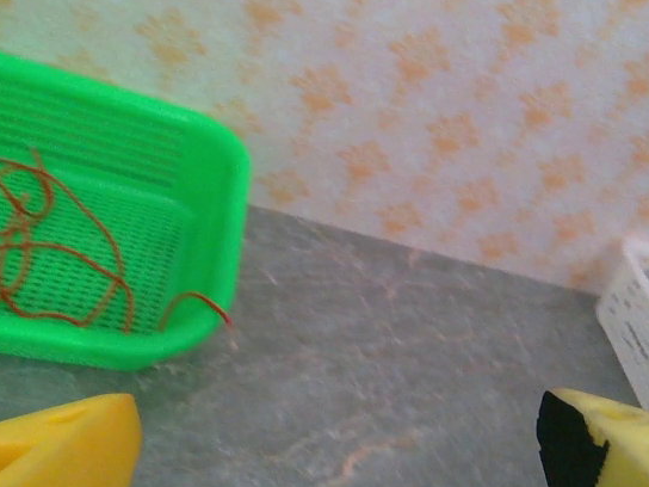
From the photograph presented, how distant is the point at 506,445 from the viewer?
0.448 meters

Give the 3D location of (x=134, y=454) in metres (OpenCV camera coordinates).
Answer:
(-0.039, 0.043, 0.096)

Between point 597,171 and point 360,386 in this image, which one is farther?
point 597,171

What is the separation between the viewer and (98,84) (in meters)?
0.434

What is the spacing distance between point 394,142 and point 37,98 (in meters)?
0.342

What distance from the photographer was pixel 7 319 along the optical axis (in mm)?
270

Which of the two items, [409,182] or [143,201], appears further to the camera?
[409,182]

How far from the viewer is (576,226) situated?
0.578 meters

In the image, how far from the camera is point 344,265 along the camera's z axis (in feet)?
1.742

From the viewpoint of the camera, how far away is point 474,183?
1.733 ft

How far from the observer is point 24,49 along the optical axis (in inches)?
16.38

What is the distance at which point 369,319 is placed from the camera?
1.611 feet

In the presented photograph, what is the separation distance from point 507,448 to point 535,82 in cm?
35.1

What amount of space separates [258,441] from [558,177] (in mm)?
421

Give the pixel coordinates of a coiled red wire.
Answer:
(37, 235)

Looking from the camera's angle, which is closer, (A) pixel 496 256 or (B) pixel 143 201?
(B) pixel 143 201

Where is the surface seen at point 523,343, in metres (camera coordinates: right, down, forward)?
(0.235, 0.118, 0.550)

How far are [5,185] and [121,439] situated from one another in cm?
43.7
